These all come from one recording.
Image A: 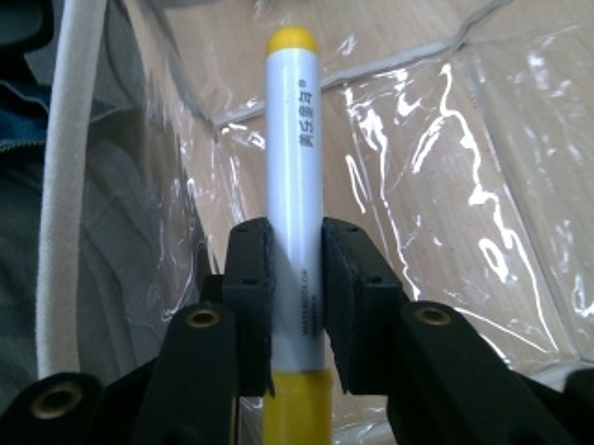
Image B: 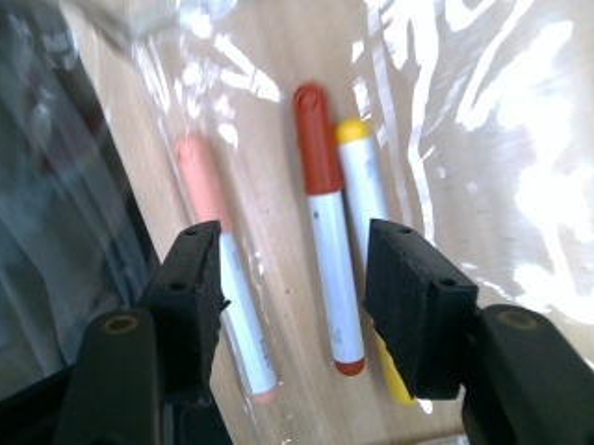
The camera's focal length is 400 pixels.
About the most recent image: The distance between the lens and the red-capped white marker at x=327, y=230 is 17.8 centimeters.
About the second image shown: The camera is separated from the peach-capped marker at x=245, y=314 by 19.0 centimeters.
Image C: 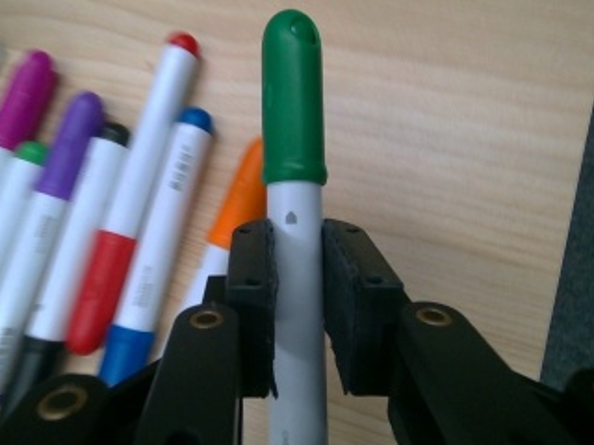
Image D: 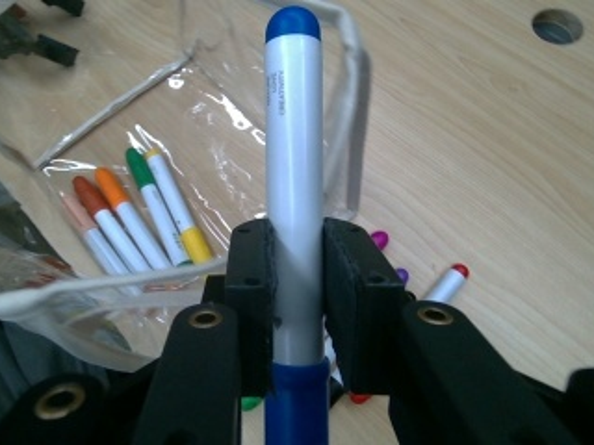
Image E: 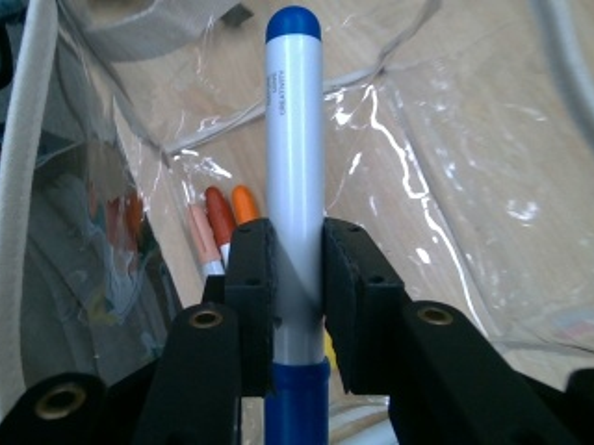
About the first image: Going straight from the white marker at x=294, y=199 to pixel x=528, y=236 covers 24.1 centimeters.
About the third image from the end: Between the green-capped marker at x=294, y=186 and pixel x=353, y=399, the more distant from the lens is pixel x=353, y=399.
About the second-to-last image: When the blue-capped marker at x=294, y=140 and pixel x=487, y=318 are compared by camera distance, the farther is pixel x=487, y=318.
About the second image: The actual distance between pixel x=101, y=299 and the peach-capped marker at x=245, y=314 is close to 9.7 centimeters.
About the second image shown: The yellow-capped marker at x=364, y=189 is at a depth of 17.6 centimeters.
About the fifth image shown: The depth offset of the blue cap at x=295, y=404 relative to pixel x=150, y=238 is -23.0 centimeters.
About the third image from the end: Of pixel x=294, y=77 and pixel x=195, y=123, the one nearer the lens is pixel x=294, y=77.
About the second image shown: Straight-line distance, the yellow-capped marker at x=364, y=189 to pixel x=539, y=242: 8.8 centimeters.
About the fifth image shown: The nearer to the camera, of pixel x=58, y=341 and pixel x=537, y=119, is pixel x=58, y=341.
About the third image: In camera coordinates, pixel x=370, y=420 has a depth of 14.8 centimeters.
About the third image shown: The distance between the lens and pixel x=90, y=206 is 15.4 centimeters.
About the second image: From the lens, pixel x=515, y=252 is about 19.6 centimeters away.
